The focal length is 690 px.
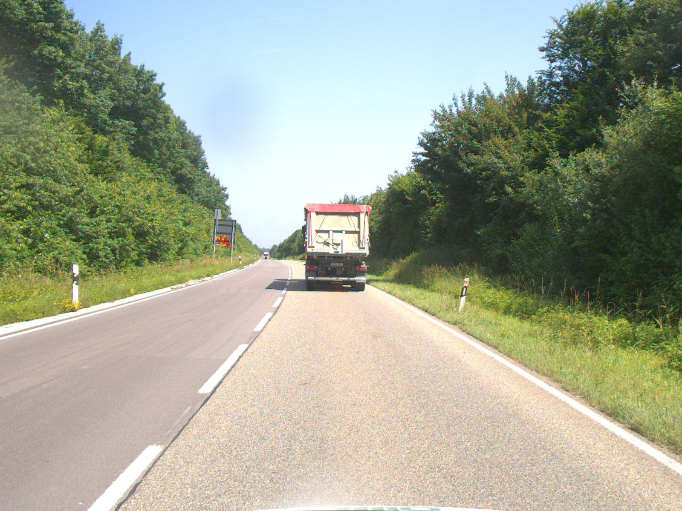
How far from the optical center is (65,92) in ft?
150

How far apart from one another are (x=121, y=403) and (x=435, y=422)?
3.14m

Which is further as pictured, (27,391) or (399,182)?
(399,182)

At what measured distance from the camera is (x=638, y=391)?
7337 mm

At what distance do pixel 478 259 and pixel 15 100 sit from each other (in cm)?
2156

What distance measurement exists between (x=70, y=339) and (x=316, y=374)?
16.5 ft

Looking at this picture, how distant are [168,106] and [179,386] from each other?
6238 centimetres

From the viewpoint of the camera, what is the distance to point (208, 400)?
23.8 ft

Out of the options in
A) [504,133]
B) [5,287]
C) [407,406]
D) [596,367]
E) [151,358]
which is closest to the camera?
[407,406]

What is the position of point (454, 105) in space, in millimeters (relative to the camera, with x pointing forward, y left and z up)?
(35126, -5826, 7327)

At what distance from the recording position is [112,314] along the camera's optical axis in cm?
1589

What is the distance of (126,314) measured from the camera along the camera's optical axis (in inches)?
633

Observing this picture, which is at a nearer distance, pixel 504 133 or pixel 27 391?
pixel 27 391

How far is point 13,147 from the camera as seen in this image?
26.9 metres

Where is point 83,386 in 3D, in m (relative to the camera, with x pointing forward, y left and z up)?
(7.76, 2.89, -1.40)

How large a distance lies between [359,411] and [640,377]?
12.9 feet

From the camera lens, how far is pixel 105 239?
1274 inches

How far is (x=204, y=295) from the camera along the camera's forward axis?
75.4 ft

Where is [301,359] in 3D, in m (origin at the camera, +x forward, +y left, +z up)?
(10.06, 0.57, -1.45)

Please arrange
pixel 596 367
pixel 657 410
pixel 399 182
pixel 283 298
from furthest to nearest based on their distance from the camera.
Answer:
1. pixel 399 182
2. pixel 283 298
3. pixel 596 367
4. pixel 657 410

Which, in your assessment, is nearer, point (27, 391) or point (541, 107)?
point (27, 391)

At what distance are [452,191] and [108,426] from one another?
3146cm

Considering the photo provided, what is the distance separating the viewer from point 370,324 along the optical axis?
1502cm
